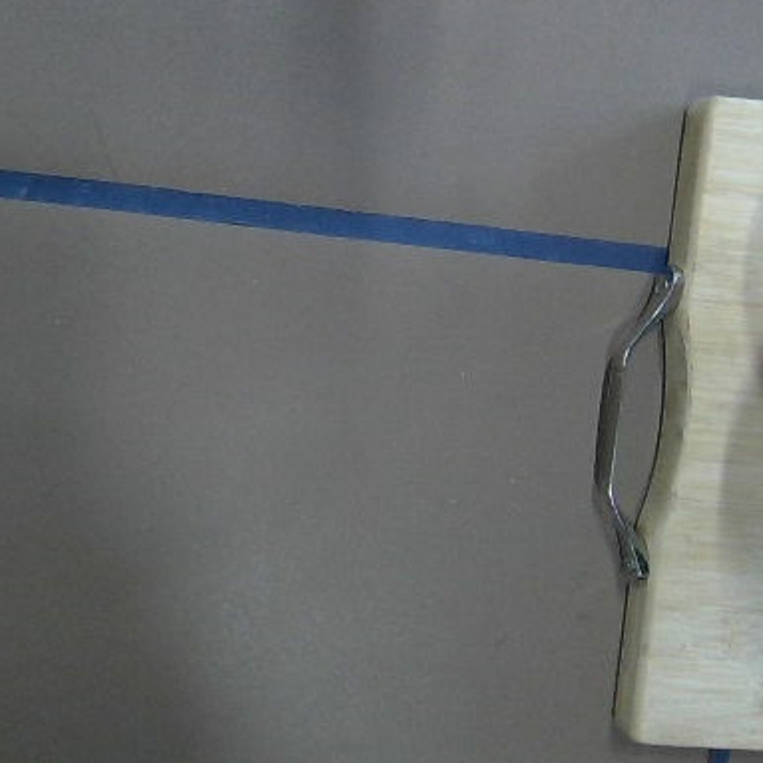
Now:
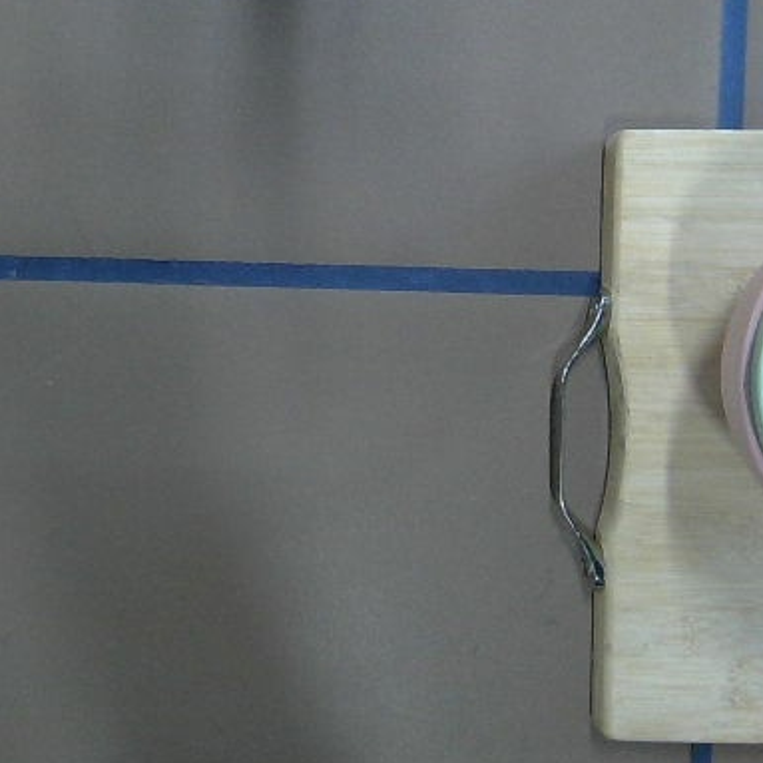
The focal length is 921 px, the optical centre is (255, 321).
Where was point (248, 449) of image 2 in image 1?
[275, 412]
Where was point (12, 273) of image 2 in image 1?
[22, 192]
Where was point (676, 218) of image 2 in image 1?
[759, 196]
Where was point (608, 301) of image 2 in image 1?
[681, 280]
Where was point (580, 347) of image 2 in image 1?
[644, 327]
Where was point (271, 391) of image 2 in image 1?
[307, 350]
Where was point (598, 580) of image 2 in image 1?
[641, 575]
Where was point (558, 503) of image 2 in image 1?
[605, 491]
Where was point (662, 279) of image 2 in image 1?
[739, 261]
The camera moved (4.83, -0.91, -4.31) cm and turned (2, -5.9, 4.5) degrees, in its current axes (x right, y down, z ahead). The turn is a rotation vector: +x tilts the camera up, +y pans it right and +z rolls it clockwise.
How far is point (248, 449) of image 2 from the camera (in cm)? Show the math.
In image 1: (275, 412)
Lens distortion: small
Corrected for the turn = (275, 412) rotated by (-2, 5.9, -4.5) degrees = (379, 440)
Parallax in x = 379 - 248 = 131 px
Pixels from centre = 379 - 255 = 124 px
Depth = (focal length * move right - pixels from centre * move ahead) / parallax = (921 * 4.83 - 124 * (-4.31)) / 131 = (4448.43 - (-534.44)) / 131 = 4982.87 / 131 = 38.0 cm
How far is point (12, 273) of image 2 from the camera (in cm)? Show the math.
In image 1: (22, 192)
Lens distortion: small
Corrected for the turn = (22, 192) rotated by (-2, 5.9, -4.5) degrees = (113, 241)
Parallax in x = 113 - 12 = 101 px
Pixels from centre = 113 - 255 = -142 px
Depth = (focal length * move right - pixels from centre * move ahead) / parallax = (921 * 4.83 - (-142) * (-4.31)) / 101 = (4448.43 - 612.02) / 101 = 3836.41 / 101 = 38.0 cm
